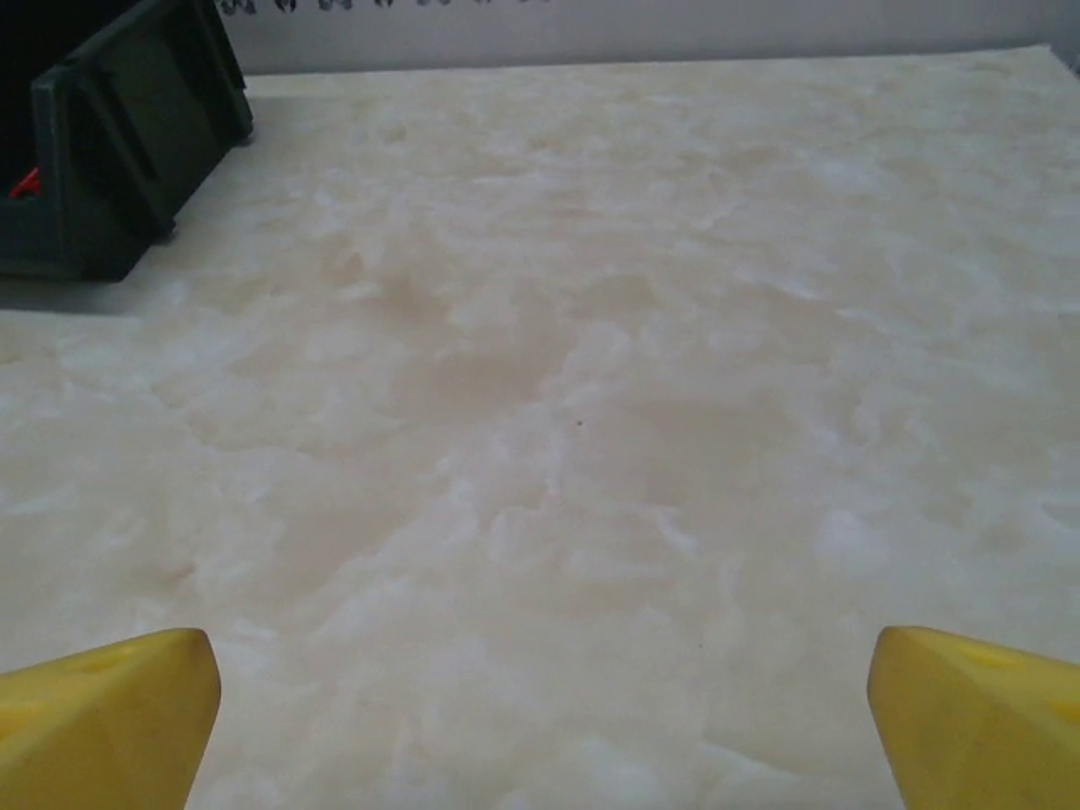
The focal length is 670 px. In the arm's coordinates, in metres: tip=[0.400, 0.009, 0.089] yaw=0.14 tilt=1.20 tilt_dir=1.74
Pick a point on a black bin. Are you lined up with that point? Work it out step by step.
Black bin: at (122, 91)
Where the gripper would land if it went straight down: (567, 797)
Error right in the picture ≈ -0.168 m
Error up in the picture ≈ 0.238 m
Picture right, in the arm's axes = (cos(yaw), sin(yaw)) = (cos(0.14), sin(0.14)) = (0.990, 0.140)
Picture up, in the arm's axes = (-sin(yaw), cos(yaw)) = (-0.140, 0.990)
Move = error right × picture right + error up × picture up = -0.168 × (0.990, 0.140) + 0.238 × (-0.140, 0.990) = (-0.200, 0.212) m
Goal = tip + move = (0.400, 0.009) + (-0.200, 0.212) = (0.200, 0.221) m
Distance to move = √((-0.200)² + 0.212²) = 0.291 m
Lined up (within 0.02 m)? 0.291 ≥ 0.02, so no
